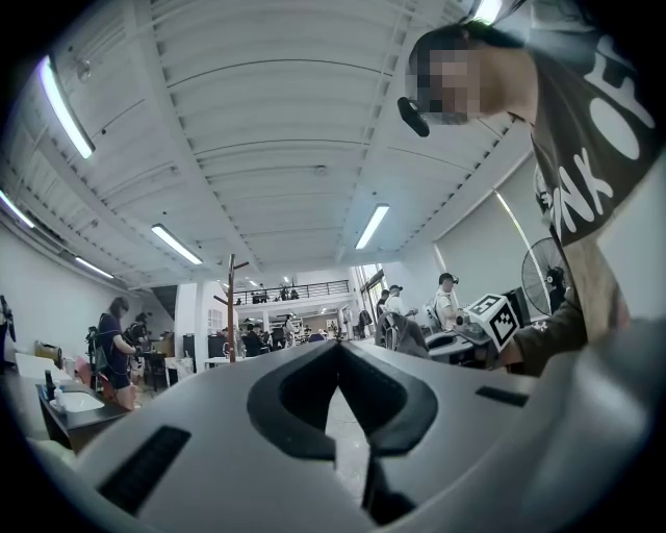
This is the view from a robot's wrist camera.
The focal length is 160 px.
- Give a pixel on the distant coat stand, and its distance along the optical axis in centimeters.
- (x=230, y=305), 77 cm
- Order the spot at pixel (x=207, y=354) and the spot at pixel (x=251, y=212) by distance to the camera: which is closest?
- Out of the spot at pixel (x=207, y=354) and the spot at pixel (x=251, y=212), closest to the camera is the spot at pixel (x=251, y=212).
- The spot at pixel (x=451, y=180) — depth? Round it.
- The distance between the camera and the spot at pixel (x=451, y=180) comes out to 207 cm.
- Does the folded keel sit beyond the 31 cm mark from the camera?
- I can't tell, because I don't see any folded keel.
